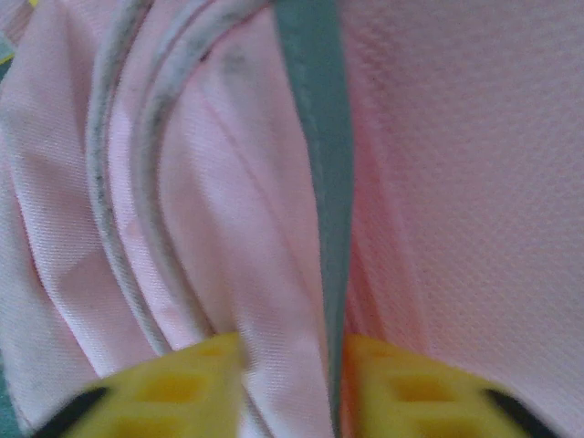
[request] The point at (150,332) vs the point at (304,144): is the first one farther from the camera? True or false?
[reply] True.
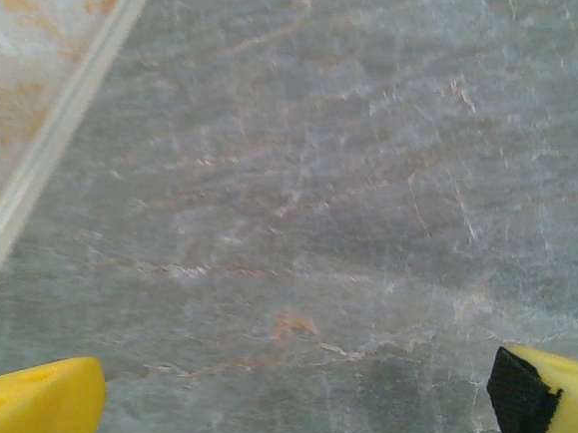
[request] The point at (292,4) vs the point at (502,108): is the first one farther from the camera? True or false?
[reply] True.
